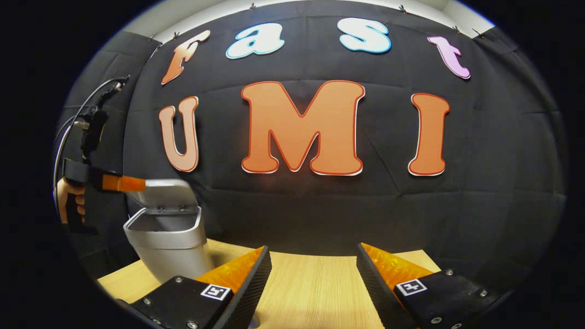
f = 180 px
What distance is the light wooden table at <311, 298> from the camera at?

377mm.

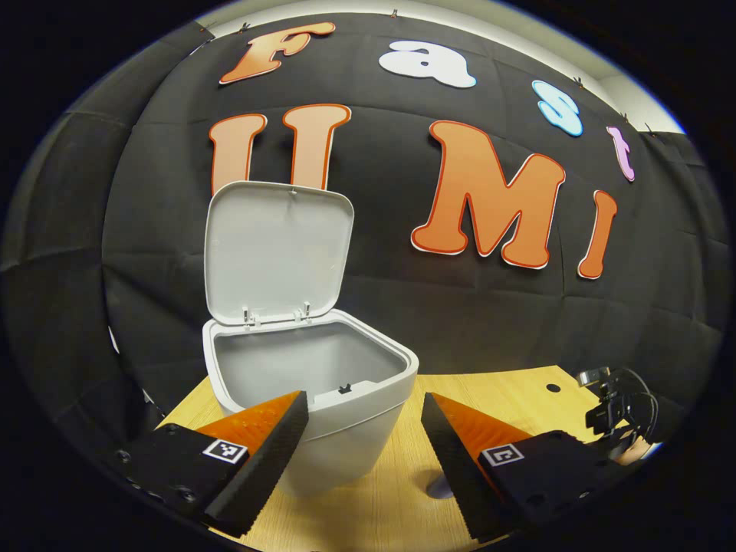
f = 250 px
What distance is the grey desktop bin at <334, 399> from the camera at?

173mm.

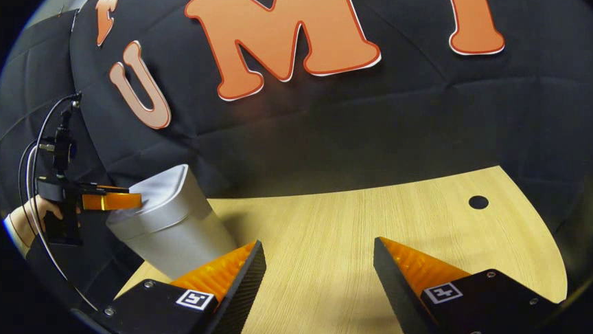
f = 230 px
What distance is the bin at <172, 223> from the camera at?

382mm.

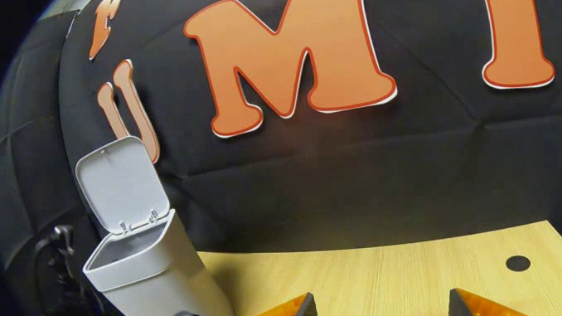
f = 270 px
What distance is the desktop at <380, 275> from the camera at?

530mm.

